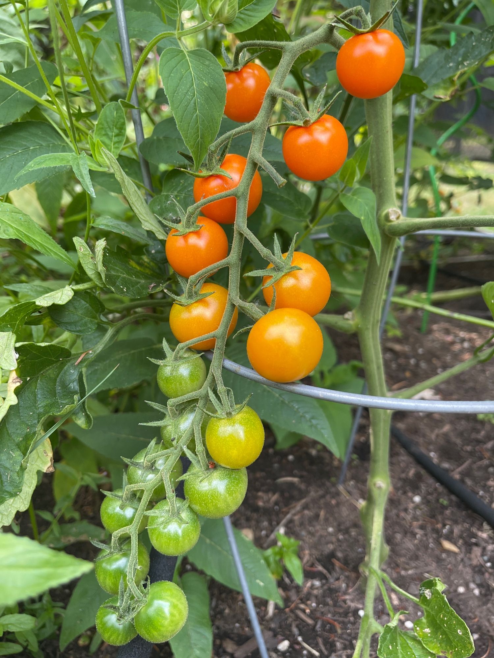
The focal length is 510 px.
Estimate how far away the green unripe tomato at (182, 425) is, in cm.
19.3
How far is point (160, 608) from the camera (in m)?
0.176
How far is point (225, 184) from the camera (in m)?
0.210
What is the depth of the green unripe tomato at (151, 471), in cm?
19.6
